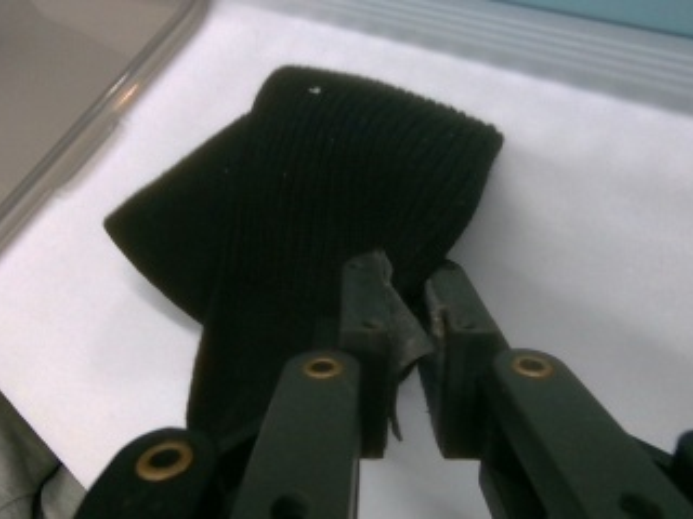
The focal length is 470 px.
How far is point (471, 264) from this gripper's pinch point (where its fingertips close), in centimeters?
4.3

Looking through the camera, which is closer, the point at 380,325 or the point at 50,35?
the point at 380,325

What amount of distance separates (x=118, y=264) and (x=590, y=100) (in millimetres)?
182

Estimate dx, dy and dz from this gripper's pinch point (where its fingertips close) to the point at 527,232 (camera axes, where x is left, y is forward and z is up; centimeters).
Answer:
(-4.5, 3.2, 1.7)

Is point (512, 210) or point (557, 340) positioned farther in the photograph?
point (512, 210)

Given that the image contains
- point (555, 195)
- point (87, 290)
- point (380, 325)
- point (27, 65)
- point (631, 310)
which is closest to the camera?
point (380, 325)

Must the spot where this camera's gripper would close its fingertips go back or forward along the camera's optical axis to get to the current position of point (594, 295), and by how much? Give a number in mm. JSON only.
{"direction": "forward", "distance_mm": 19}

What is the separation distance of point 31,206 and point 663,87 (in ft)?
0.83

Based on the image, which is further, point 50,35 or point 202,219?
point 50,35

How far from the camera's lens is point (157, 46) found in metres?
0.24

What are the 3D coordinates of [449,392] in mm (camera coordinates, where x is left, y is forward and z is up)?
(-18, 80, -23)

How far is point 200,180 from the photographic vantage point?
166 millimetres

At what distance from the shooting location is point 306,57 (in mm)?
207

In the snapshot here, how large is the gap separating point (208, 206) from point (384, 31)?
0.358ft

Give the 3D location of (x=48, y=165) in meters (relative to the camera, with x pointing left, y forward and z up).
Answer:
(0.137, 0.218, 0.044)

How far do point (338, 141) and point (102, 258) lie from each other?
0.349 feet

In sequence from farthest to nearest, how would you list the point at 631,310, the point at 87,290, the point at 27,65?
the point at 27,65 → the point at 87,290 → the point at 631,310

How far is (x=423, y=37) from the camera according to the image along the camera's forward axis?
194mm

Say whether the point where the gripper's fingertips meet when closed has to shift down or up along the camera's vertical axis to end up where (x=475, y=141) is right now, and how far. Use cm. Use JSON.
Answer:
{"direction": "up", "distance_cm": 4.5}

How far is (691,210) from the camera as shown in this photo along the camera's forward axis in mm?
134

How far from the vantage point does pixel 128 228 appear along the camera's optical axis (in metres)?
0.17

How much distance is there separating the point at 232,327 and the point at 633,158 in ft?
0.44

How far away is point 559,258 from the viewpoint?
0.452 ft

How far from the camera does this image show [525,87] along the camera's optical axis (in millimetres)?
169

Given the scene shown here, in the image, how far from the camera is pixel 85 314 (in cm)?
17.5

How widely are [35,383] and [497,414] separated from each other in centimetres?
16.7

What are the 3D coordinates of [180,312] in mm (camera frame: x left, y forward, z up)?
(58, 165, -19)
